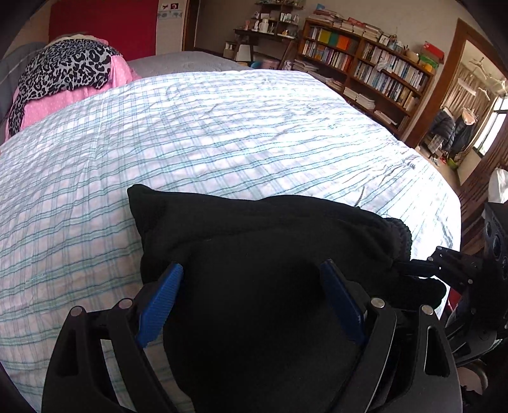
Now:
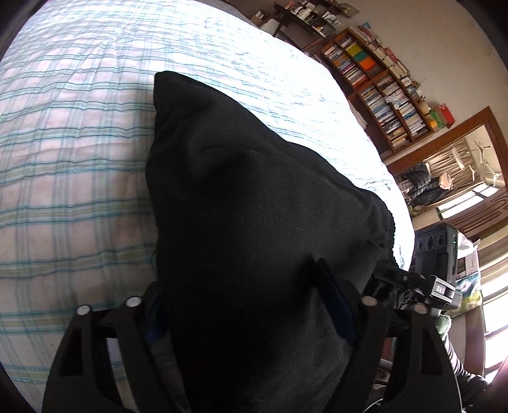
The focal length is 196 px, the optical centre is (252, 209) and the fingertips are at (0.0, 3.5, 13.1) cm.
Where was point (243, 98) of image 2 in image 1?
[218, 164]
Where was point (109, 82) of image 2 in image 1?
[101, 207]
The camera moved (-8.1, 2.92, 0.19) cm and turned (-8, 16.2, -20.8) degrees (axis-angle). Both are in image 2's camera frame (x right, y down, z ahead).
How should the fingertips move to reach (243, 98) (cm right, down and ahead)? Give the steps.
In image 1: (218, 164)
Lens distortion: large, but it has little effect on this depth
Without the rotation = (218, 164) rotated by (8, -16.2, 20.8) degrees = (181, 108)
Parallax in x = 181 - 243 = -62 px
Pixels from centre = 181 - 252 = -71 px
Depth = (focal length × move right - pixels from centre × move ahead) / parallax = (196 × (-8.1) - (-71) × 0.19) / (-62) = (-1587.6 - (-13.49)) / (-62) = -1574.11 / (-62) = 25.4 cm
Right of the camera ≈ -1.4 cm
Down from the camera ≈ -16.2 cm
From the fingertips = (right, down, depth) - fingertips = (-1.4, -16.2, 25.4) - (0.0, 3.5, 13.1) = (-1.4, -19.7, 12.3) cm
Would the fingertips close on that exact spot? no
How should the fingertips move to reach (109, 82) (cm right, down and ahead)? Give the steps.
In image 1: (101, 207)
Lens distortion: large, but it has little effect on this depth
Without the rotation = (101, 207) rotated by (8, -16.2, 20.8) degrees = (-2, 87)
Parallax in x = -2 - 109 = -111 px
Pixels from centre = -2 - 252 = -254 px
Depth = (focal length × move right - pixels from centre × move ahead) / parallax = (196 × (-8.1) - (-254) × 0.19) / (-111) = (-1587.6 - (-48.26)) / (-111) = -1539.34 / (-111) = 13.9 cm
Right of the camera ≈ -16.0 cm
Down from the camera ≈ -14.2 cm
From the fingertips = (right, down, depth) - fingertips = (-16.0, -14.2, 13.9) - (0.0, 3.5, 13.1) = (-16.0, -17.7, 0.8) cm
Would the fingertips close on that exact spot? no
